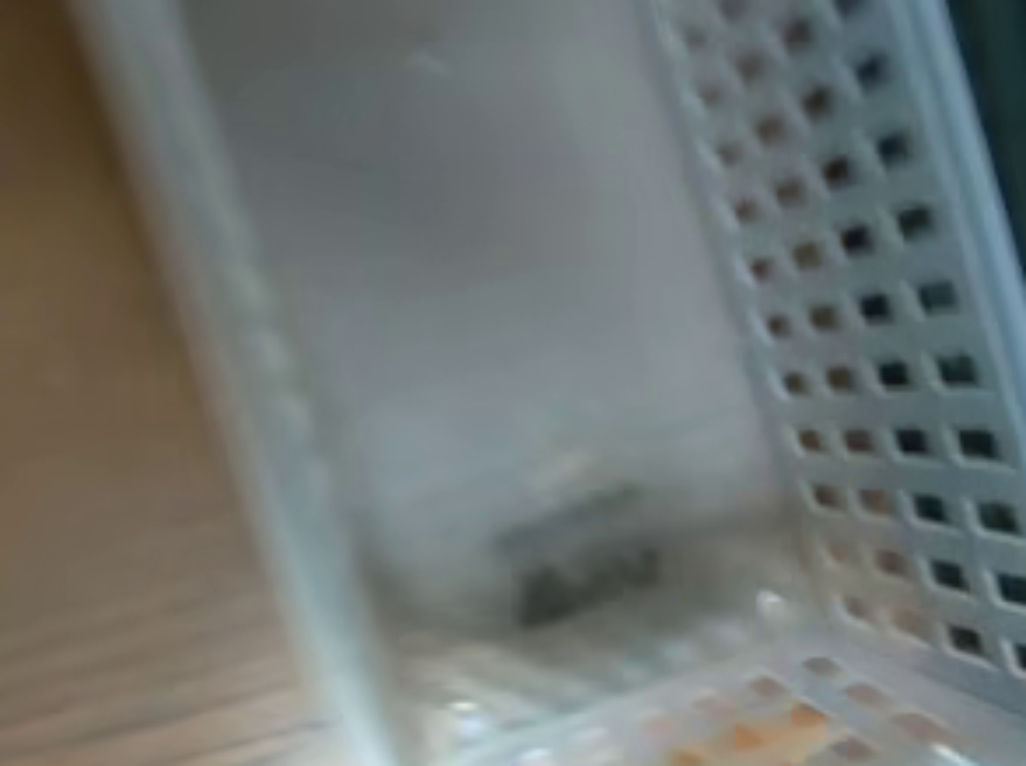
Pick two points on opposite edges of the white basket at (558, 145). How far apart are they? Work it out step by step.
Real size: about 16.0 cm
Edge pixels: (233, 428), (990, 176)
Size in pixels = sqrt((990 - 233)^2 + (428 - 176)^2) = 798 px
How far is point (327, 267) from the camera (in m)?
0.26
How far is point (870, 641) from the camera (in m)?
0.26
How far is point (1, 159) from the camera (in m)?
0.25
